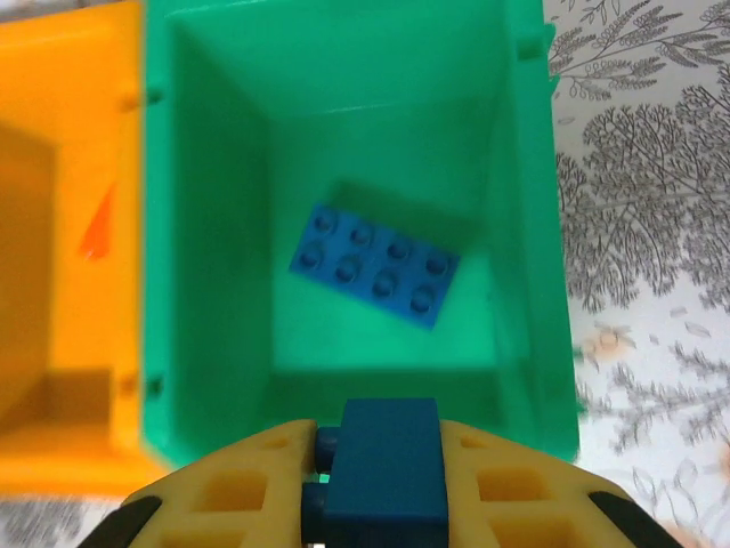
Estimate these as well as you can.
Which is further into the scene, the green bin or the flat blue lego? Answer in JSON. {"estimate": "flat blue lego"}
